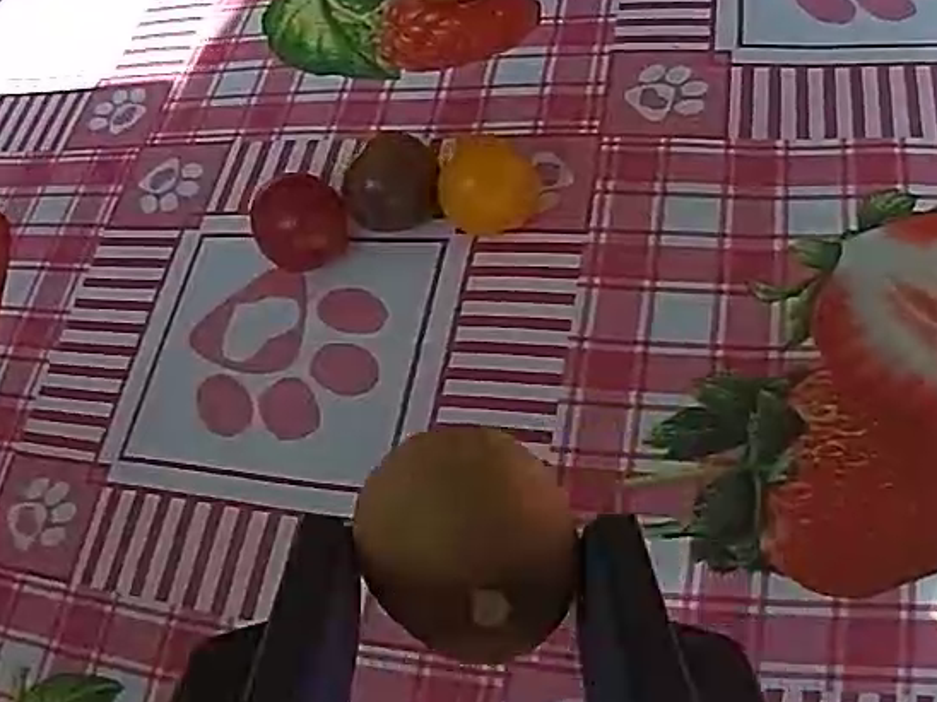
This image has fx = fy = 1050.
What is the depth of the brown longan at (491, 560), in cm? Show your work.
True span ≈ 2.6 cm
Opposite edges: (378, 466), (562, 619)
Apparent span = √((562 − 378)² + (619 − 466)²) = 239 px
Depth = focal length × true span / apparent span = 1050 × 2.6 / 239 = 11.4 cm
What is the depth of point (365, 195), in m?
0.228
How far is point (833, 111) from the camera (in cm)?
22.7
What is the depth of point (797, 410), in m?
0.190
